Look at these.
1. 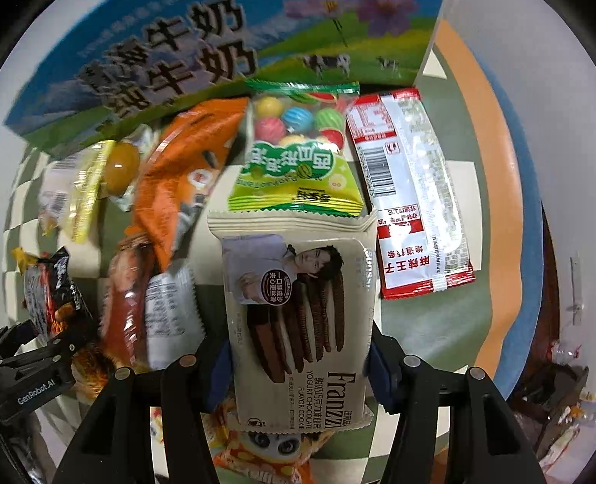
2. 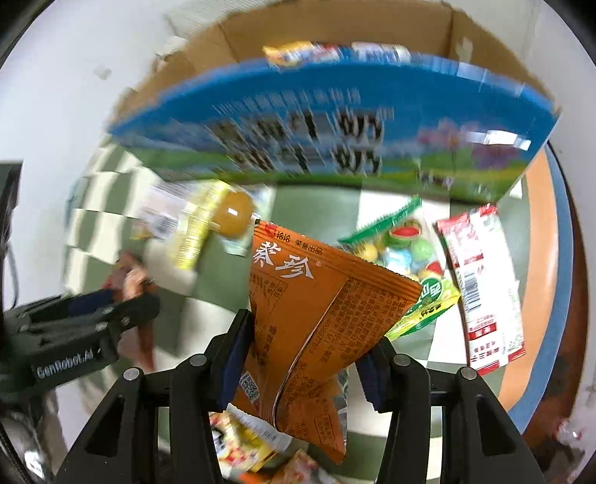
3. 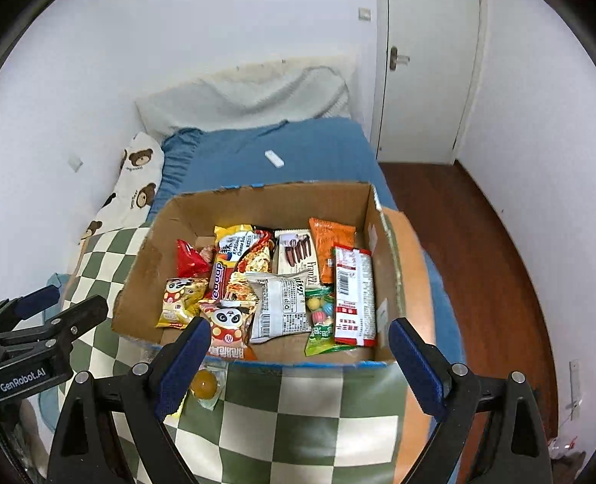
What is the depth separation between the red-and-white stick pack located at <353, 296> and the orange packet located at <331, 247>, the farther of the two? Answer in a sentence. The gap is 5.3 centimeters.
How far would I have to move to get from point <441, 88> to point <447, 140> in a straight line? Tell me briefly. approx 52.6 centimeters
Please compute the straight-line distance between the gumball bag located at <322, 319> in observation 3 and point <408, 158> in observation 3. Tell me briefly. Best guess: 198.9 centimeters.
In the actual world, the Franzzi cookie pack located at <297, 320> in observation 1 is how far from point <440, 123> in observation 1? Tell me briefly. About 16.4 centimeters, straight-line.
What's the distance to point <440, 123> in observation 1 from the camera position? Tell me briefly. 13.4 centimeters or so.
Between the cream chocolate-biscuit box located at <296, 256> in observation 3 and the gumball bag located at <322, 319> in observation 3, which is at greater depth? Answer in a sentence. It would be the cream chocolate-biscuit box.
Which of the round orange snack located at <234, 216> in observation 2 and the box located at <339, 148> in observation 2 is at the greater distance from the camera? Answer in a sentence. The round orange snack is further away.
